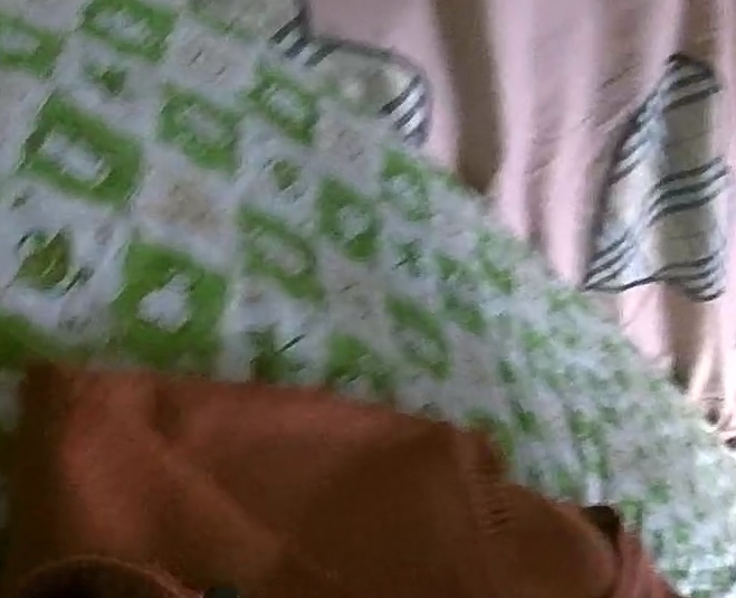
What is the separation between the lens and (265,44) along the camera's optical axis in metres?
0.33

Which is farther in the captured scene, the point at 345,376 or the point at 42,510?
the point at 345,376

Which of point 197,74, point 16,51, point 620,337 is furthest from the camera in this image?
point 620,337

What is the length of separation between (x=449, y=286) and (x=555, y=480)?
0.11 meters

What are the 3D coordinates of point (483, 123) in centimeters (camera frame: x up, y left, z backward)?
(10.9, -7.5, -41.8)

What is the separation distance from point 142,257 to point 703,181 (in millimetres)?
436

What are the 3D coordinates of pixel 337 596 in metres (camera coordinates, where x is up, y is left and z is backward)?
(-0.082, 0.006, -0.181)

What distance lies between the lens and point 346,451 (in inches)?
8.39

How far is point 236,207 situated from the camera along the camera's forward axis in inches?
10.01

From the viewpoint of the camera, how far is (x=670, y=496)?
44.3 cm

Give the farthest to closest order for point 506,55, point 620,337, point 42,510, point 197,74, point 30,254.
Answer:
point 620,337 → point 506,55 → point 197,74 → point 30,254 → point 42,510

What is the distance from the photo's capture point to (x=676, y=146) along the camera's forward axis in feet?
1.52

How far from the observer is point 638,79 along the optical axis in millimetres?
419

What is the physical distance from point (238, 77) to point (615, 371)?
0.35 meters

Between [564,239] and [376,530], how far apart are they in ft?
1.15

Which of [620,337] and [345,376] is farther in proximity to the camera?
[620,337]

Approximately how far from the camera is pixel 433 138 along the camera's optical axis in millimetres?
420

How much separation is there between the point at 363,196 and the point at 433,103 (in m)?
0.11

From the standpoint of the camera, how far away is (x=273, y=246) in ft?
0.85

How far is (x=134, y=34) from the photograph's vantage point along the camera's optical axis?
0.883ft

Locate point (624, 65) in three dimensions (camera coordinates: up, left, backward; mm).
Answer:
(153, -172, -410)

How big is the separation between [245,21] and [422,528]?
0.881 ft

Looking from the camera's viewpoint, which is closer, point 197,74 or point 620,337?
point 197,74
